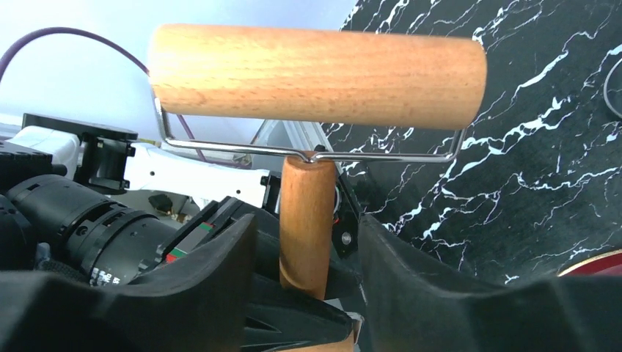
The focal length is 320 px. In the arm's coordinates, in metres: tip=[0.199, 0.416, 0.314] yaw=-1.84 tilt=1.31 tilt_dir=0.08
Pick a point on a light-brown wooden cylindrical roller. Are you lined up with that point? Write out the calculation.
Light-brown wooden cylindrical roller: pixel (315, 77)
Going straight down, the gripper lands at: (523, 240)
Offset right in the picture ≈ 0.055 m, ignoring height (the point only appears left of the landing spot because of the viewpoint)
Offset up in the picture ≈ 0.034 m
Picture right, in the arm's axes = (cos(yaw), sin(yaw)) = (cos(-1.84), sin(-1.84)) = (-0.266, -0.964)
Picture up, in the arm's axes = (-sin(yaw), cos(yaw)) = (0.964, -0.266)
Move = offset right × picture right + offset up × picture up = 0.055 × (-0.266, -0.964) + 0.034 × (0.964, -0.266) = (0.018, -0.062) m
Target = tip + move = (0.199, 0.416) + (0.018, -0.062) = (0.217, 0.354) m
Distance to move = √(0.018² + (-0.062)²) = 0.065 m
Lined up (within 0.02 m)? 0.065 ≥ 0.02, so no
